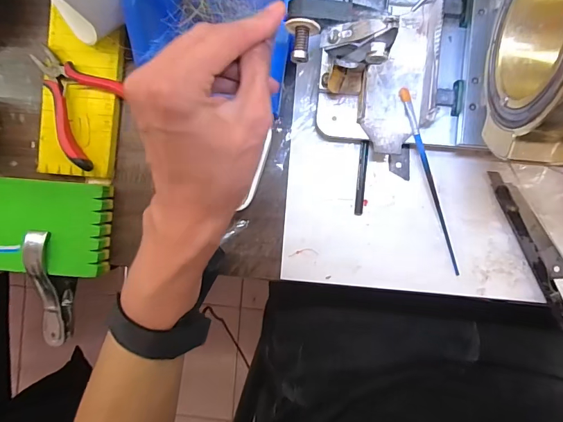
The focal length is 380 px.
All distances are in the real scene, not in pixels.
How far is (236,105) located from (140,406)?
212 mm

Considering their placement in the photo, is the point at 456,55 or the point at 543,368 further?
the point at 543,368

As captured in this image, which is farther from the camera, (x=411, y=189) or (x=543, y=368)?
(x=543, y=368)

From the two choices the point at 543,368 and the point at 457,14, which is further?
the point at 543,368

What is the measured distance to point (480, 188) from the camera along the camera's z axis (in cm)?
32.7

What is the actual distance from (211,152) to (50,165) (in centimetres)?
22.3

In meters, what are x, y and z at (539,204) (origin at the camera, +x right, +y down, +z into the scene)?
(0.219, -0.006, 0.323)

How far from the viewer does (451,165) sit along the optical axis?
12.88 inches

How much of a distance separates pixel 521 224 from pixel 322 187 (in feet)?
0.55

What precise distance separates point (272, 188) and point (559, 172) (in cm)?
24.6

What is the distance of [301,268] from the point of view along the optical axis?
34.2 cm

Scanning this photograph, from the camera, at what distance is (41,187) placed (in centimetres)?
35.0

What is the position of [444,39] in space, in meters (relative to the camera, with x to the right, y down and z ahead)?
(0.134, -0.140, 0.305)

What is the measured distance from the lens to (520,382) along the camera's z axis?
1.389ft

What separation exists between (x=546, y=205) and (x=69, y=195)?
41.2 cm

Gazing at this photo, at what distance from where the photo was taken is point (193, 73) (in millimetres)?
180

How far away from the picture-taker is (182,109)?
0.18 meters

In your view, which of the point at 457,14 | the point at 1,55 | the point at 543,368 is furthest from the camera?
the point at 543,368

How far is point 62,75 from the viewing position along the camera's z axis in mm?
333

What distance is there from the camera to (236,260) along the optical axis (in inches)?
13.65

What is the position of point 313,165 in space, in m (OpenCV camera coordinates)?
(0.029, -0.041, 0.336)

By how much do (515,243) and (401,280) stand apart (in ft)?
0.33

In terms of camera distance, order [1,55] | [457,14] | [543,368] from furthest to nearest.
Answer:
[543,368], [1,55], [457,14]
